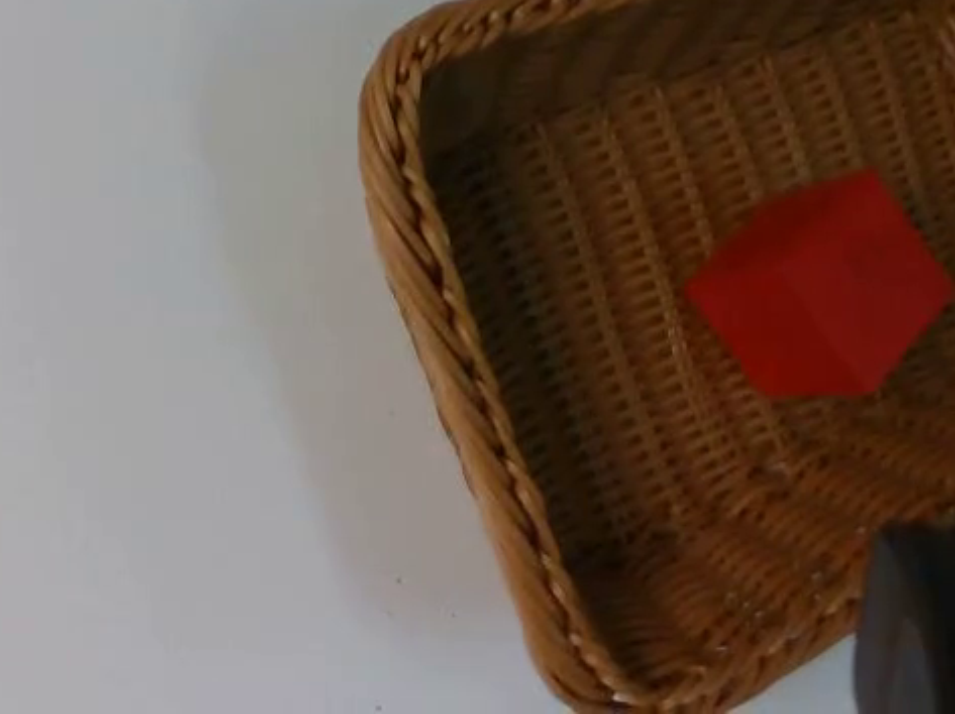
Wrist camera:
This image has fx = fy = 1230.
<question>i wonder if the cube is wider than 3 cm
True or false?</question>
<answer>True</answer>
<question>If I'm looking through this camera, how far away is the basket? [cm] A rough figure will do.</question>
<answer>39</answer>
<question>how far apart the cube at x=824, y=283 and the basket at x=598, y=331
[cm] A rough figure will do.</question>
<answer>7</answer>
